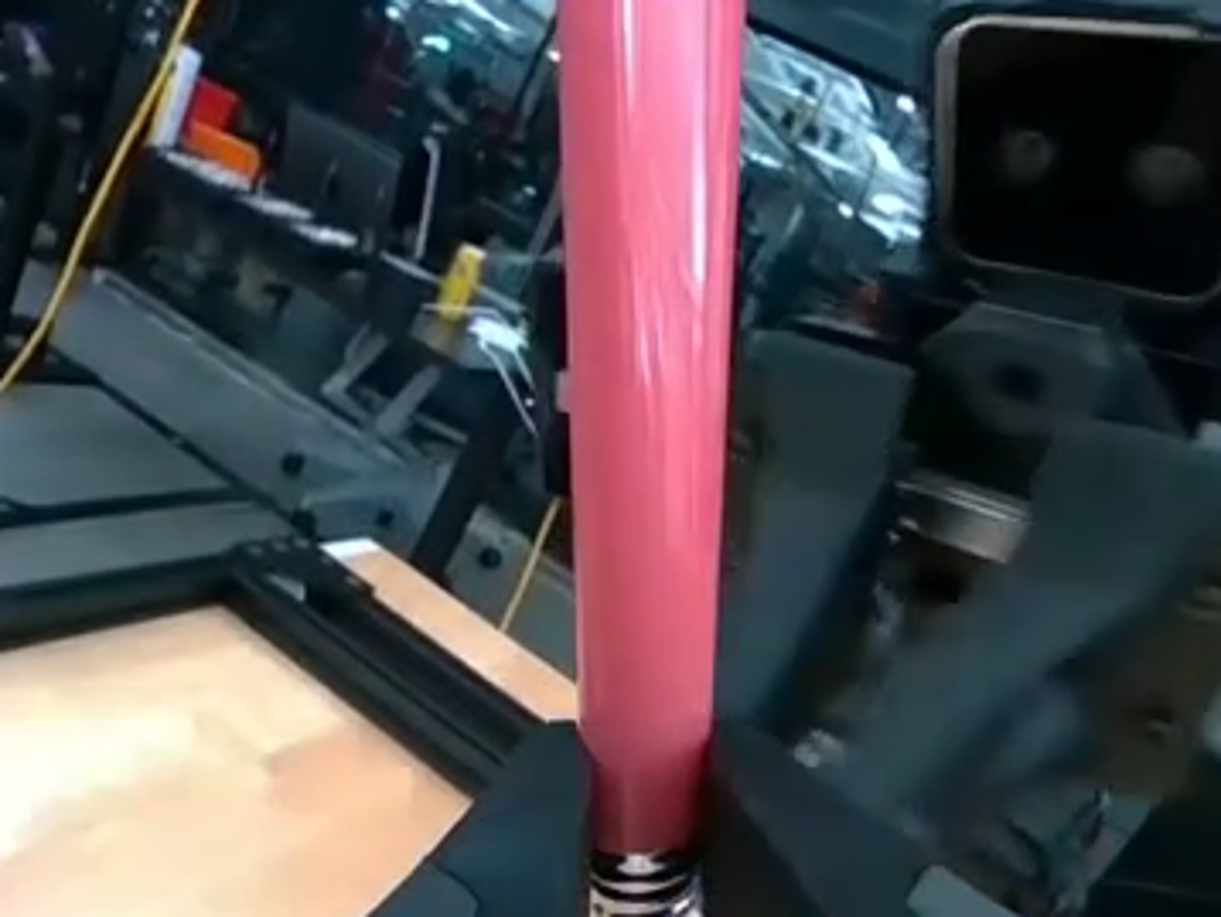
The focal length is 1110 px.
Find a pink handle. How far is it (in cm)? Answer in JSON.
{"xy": [683, 97], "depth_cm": 7.7}
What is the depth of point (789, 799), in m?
0.086
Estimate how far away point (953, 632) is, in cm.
14.7
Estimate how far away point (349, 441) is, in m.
3.445
